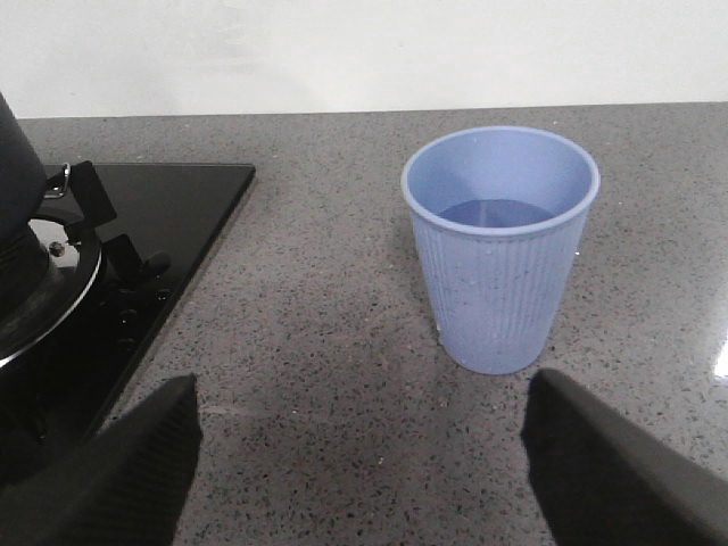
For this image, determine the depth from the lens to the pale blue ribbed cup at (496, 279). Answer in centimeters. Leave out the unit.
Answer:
23.0
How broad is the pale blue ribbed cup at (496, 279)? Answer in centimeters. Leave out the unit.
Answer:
7.2
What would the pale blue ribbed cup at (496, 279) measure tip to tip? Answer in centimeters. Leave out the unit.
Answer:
11.6
